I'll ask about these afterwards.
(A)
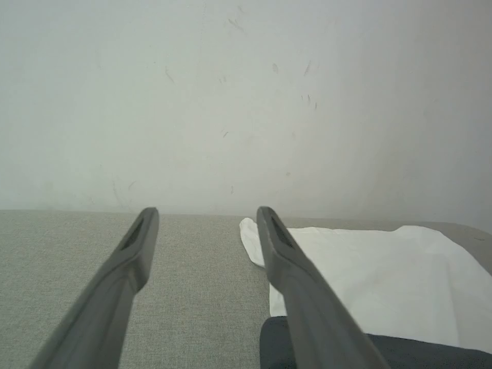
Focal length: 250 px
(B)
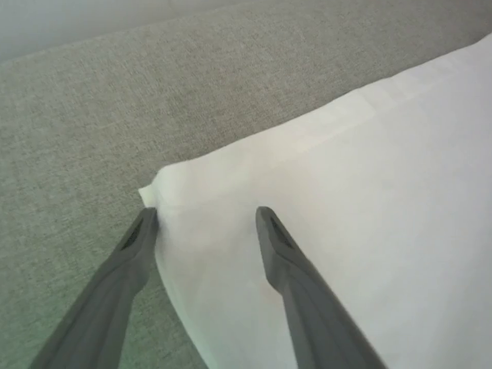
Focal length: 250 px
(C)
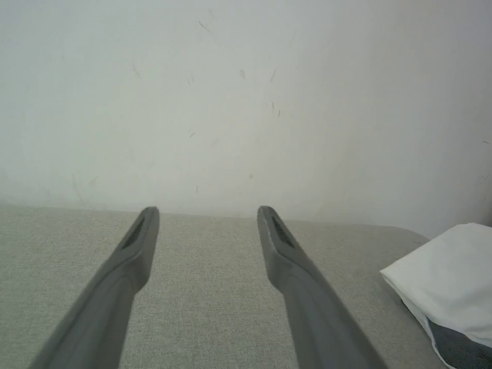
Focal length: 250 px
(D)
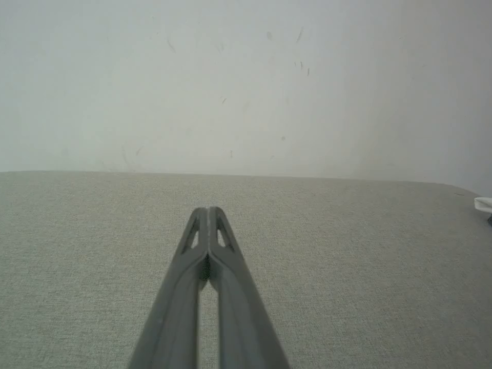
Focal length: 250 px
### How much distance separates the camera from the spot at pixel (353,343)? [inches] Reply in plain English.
I'd estimate 8.7 inches.

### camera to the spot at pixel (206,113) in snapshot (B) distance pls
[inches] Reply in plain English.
It's 5.5 inches away.

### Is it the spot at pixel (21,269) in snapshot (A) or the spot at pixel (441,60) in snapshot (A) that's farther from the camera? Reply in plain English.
The spot at pixel (441,60) in snapshot (A) is further.

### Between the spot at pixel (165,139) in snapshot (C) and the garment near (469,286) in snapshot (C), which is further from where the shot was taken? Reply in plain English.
The spot at pixel (165,139) in snapshot (C) lies farther out.

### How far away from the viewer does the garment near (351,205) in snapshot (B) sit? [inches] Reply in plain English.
Close to 5.6 inches.

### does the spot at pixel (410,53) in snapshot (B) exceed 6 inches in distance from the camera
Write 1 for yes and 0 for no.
1

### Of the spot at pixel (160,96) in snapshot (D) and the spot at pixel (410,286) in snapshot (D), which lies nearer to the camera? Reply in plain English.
Going with the spot at pixel (410,286) in snapshot (D).

